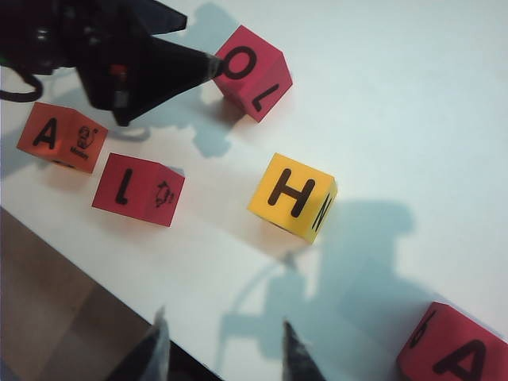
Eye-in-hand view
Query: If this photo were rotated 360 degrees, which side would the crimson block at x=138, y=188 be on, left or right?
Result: Left.
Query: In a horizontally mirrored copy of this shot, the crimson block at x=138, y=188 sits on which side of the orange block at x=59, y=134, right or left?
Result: Left.
